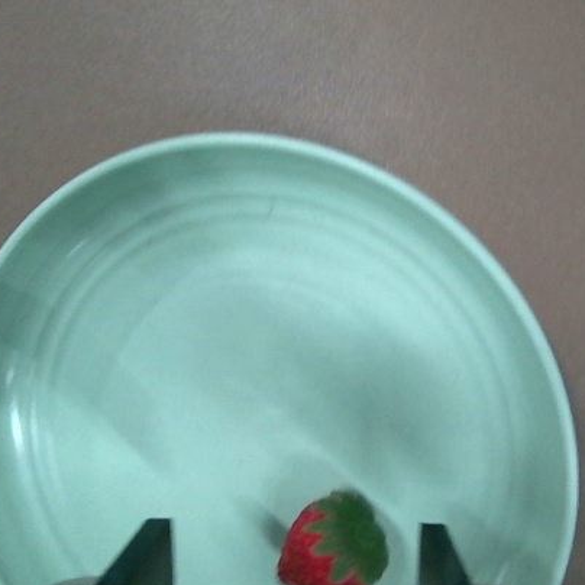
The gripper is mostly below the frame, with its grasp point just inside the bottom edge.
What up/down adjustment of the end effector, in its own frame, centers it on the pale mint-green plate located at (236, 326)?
Up by 6.9 centimetres.
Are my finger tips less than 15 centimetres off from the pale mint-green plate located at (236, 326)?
Yes.
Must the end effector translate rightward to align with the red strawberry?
Yes.
